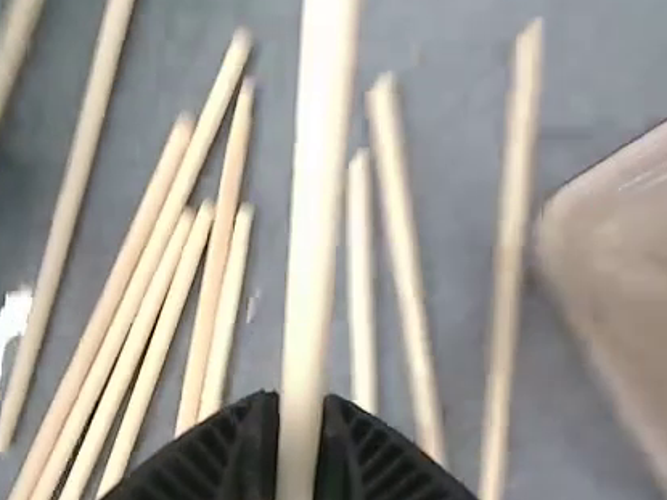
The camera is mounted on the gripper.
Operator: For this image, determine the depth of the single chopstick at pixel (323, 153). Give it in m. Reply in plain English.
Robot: The range from the camera to the single chopstick at pixel (323, 153) is 0.111 m.
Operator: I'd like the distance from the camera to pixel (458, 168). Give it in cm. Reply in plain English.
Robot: Seen from the camera, pixel (458, 168) lies at a depth of 21.6 cm.
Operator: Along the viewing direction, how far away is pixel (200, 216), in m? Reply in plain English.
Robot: The range from the camera to pixel (200, 216) is 0.210 m.
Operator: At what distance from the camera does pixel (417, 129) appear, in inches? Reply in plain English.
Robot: In camera coordinates, pixel (417, 129) has a depth of 8.4 in.
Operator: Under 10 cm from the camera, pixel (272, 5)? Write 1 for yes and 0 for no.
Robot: 0
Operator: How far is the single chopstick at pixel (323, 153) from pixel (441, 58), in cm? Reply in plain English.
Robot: As the crow flies, the single chopstick at pixel (323, 153) to pixel (441, 58) is 11.4 cm.
